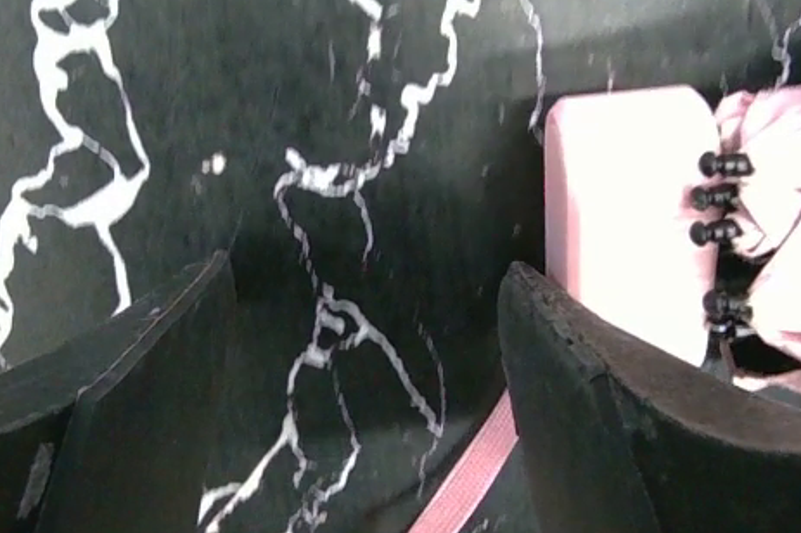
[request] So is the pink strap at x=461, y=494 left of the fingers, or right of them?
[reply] right
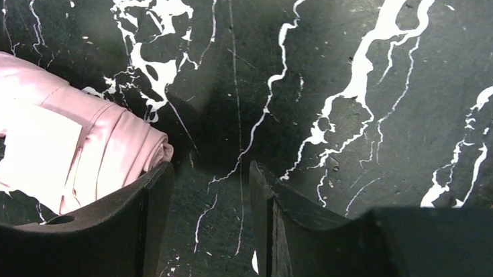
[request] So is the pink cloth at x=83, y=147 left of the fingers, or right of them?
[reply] left
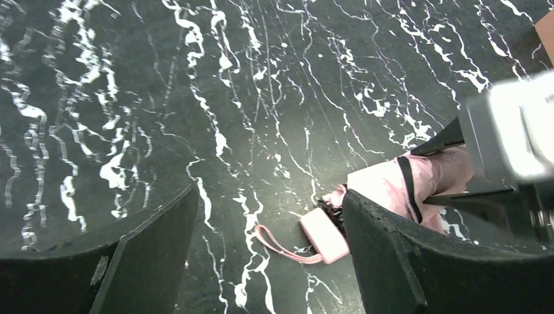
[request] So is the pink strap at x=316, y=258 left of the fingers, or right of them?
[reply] right
